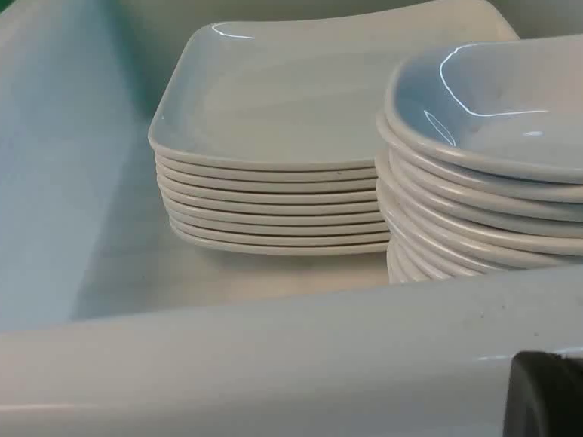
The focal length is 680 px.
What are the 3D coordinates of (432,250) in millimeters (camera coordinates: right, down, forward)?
(47, 11, 223)

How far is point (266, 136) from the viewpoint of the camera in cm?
39.3

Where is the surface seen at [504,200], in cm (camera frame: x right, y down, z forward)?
(6.4, -0.6, 20.3)

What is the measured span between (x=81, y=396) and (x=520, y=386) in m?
0.086

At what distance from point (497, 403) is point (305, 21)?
0.453 metres

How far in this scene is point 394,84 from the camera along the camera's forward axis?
0.250 meters

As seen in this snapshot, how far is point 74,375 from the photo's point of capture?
14.4cm

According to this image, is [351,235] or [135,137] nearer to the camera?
[351,235]

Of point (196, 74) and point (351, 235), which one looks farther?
point (196, 74)

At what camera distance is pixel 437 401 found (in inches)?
5.35

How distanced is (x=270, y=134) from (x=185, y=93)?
3.50 inches

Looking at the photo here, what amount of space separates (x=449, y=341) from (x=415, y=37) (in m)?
0.406

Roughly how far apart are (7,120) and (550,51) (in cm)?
27.4

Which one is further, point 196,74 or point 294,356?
point 196,74

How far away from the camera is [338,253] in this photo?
379 mm

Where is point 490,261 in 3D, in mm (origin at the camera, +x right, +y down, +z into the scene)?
(63, 14, 215)

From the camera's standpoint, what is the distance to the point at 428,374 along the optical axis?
5.26 inches

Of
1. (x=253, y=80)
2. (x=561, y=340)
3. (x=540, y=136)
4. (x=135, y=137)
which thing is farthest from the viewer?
(x=135, y=137)

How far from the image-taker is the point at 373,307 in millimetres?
148

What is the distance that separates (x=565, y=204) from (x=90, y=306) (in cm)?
27.9

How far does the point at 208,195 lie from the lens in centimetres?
36.4

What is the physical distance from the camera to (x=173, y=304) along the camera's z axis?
0.386 meters

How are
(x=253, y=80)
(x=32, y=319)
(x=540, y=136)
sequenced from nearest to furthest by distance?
(x=540, y=136) < (x=32, y=319) < (x=253, y=80)
